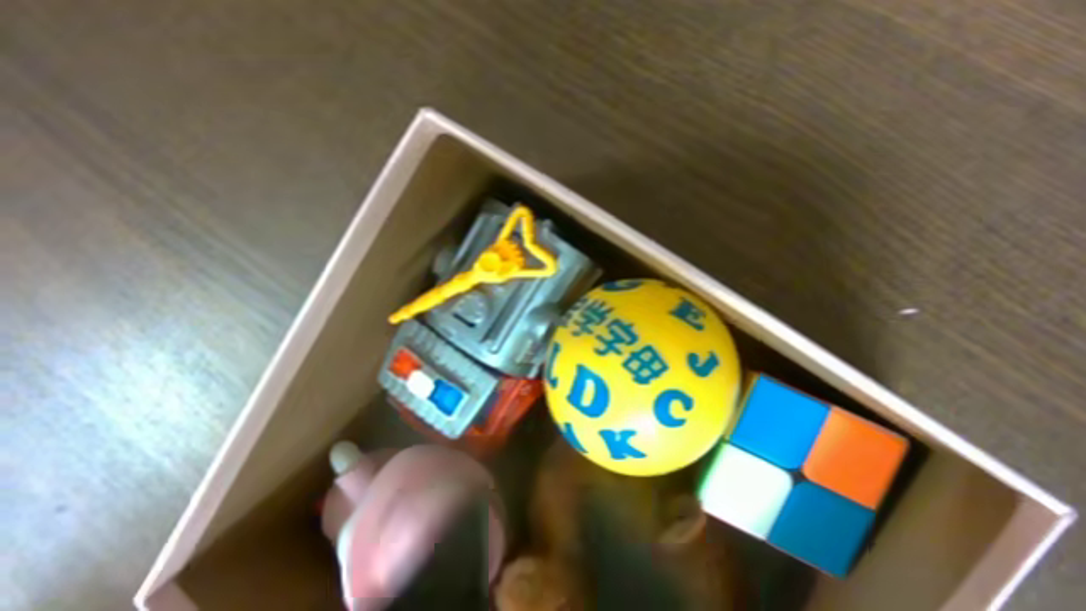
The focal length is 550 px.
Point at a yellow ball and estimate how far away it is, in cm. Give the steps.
Position in the image: (642, 358)
Endpoints: (642, 280), (642, 474)
Apparent size = 474 - 280 = 194 px
Actual size ≈ 5.9 cm
Depth = focal length × actual size / apparent size = 550 × 5.9 / 194 = 16.7 cm
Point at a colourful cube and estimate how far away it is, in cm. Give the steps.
Position in the image: (798, 481)
Endpoints: (767, 542), (835, 407)
Apparent size = √((835 - 767)² + (542 - 407)²) = 151 px
Actual size ≈ 4.8 cm
Depth = focal length × actual size / apparent size = 550 × 4.8 / 151 = 17.5 cm
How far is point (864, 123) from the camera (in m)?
0.224
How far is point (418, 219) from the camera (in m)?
0.183
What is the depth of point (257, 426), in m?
0.176
